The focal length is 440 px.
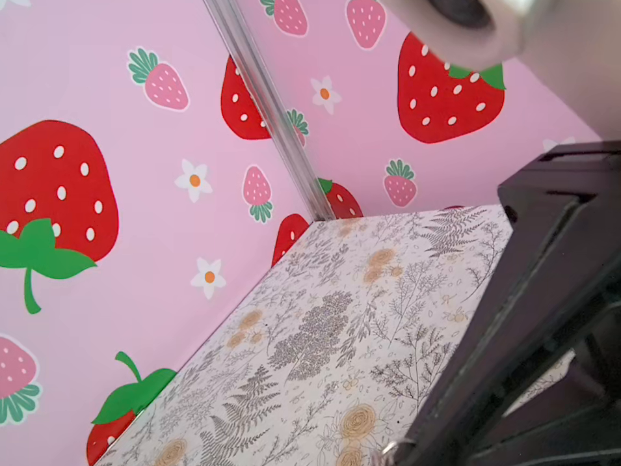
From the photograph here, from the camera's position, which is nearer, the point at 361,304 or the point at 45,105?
the point at 361,304

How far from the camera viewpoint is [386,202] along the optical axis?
830 mm

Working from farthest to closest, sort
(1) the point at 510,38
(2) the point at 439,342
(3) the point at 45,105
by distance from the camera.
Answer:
(3) the point at 45,105
(2) the point at 439,342
(1) the point at 510,38

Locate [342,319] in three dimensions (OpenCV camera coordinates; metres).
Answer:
(0.047, 0.110, 0.578)

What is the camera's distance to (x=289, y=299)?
68.7cm

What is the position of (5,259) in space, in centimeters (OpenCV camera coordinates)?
(-34.6, 3.2, 58.1)

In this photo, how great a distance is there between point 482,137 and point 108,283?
0.573 meters

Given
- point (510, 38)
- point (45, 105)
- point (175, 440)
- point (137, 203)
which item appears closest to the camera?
point (510, 38)

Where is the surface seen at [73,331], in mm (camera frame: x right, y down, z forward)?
(-296, 122, 620)

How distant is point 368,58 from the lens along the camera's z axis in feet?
2.278

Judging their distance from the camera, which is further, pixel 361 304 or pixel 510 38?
pixel 361 304

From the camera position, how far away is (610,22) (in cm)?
7.9

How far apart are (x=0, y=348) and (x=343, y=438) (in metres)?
0.417

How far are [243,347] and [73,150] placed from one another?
327mm

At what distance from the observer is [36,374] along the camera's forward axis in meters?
0.587

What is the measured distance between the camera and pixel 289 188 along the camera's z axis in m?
0.895

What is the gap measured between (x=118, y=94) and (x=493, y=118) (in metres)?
0.537

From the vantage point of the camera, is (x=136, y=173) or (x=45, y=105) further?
(x=136, y=173)

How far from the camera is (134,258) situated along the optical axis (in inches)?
26.77

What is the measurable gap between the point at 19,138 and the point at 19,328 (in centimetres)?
21.2

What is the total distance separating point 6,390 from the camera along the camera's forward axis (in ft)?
1.859

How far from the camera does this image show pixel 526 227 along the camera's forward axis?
11.0 centimetres

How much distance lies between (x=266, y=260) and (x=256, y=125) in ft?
0.767
